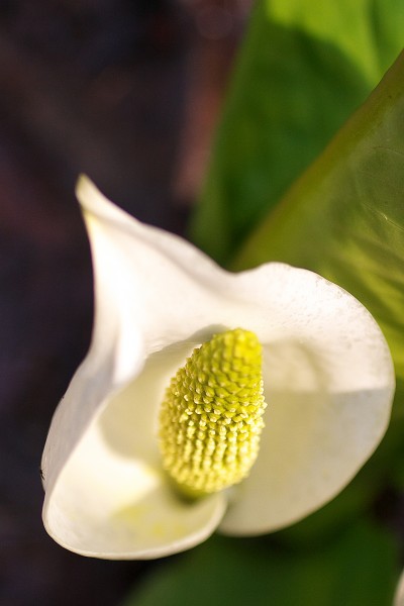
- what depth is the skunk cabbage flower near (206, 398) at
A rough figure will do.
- 23 centimetres
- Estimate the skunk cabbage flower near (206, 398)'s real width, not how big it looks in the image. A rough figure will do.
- 8 centimetres
